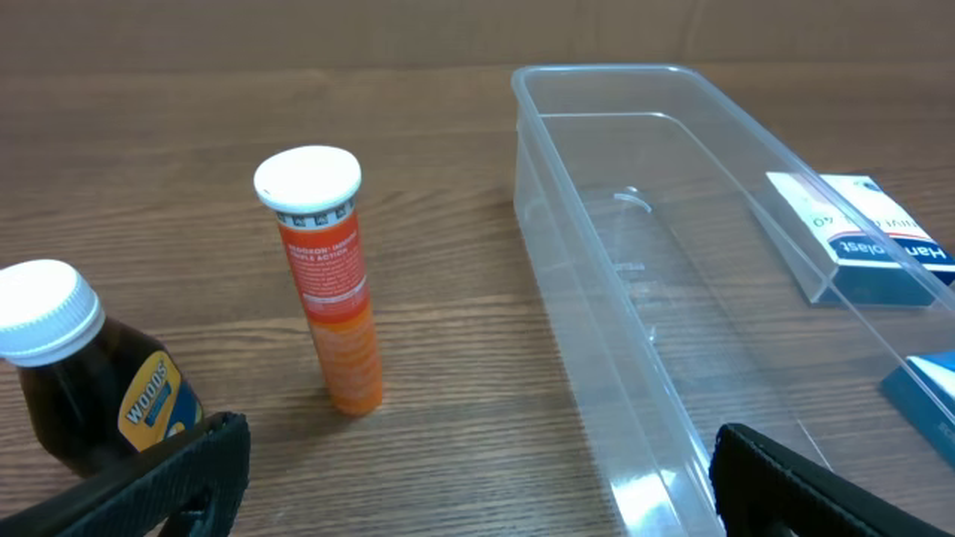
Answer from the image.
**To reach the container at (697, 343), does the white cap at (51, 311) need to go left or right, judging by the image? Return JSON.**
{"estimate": "right"}

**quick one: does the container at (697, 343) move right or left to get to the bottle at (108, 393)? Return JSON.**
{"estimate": "left"}

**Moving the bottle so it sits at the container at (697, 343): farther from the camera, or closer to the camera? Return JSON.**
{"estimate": "farther"}

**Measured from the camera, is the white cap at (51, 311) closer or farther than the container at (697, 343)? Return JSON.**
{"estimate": "closer"}

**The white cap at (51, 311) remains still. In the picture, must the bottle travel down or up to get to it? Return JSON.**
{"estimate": "up"}

